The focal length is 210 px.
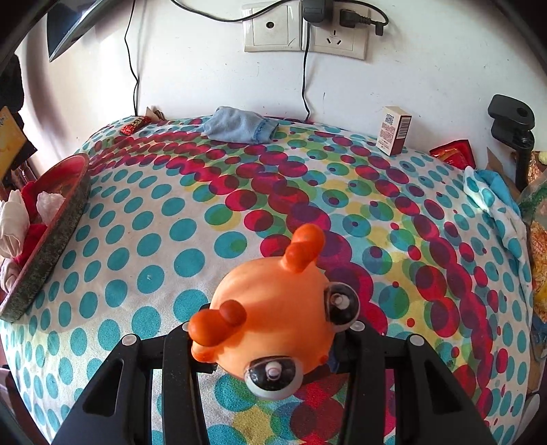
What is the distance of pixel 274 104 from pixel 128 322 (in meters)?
0.325

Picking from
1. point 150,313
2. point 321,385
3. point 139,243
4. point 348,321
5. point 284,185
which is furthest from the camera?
point 284,185

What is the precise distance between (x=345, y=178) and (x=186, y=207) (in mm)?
153

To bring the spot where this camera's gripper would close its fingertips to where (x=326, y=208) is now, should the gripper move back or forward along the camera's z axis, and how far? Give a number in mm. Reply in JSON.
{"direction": "forward", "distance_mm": 41}

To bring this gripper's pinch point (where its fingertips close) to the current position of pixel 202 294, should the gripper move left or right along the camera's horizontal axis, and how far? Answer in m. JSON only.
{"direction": "left", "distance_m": 0.046}

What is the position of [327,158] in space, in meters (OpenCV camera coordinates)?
(0.060, -0.081, 0.219)

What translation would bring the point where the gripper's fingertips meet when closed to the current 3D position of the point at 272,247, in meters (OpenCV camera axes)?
(-0.001, -0.025, 0.019)

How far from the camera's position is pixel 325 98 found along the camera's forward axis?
0.816 ft

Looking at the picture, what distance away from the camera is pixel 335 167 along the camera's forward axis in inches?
8.14

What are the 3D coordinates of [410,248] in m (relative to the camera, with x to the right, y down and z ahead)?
(0.110, 0.014, 0.142)

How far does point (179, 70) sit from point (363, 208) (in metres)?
0.383

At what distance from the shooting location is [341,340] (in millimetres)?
70

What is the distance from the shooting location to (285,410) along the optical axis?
0.081m

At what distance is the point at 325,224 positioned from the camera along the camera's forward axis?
160mm

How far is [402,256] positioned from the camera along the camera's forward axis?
0.453ft

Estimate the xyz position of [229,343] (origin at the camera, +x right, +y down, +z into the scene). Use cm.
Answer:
(-1.4, 3.6, 6.0)

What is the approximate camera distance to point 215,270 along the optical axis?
137 millimetres

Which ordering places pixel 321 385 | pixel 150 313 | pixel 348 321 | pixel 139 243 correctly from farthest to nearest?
pixel 139 243
pixel 150 313
pixel 321 385
pixel 348 321

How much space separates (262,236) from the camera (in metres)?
0.155

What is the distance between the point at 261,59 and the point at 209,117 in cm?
13.5

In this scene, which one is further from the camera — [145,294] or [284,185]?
[284,185]

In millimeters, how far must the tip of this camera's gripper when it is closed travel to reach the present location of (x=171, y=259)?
79

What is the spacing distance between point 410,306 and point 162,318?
16.4 centimetres

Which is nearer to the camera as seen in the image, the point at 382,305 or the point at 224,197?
the point at 382,305

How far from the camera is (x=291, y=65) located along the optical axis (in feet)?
0.732

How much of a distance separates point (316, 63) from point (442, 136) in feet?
0.688

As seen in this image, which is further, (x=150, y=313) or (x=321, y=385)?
(x=150, y=313)
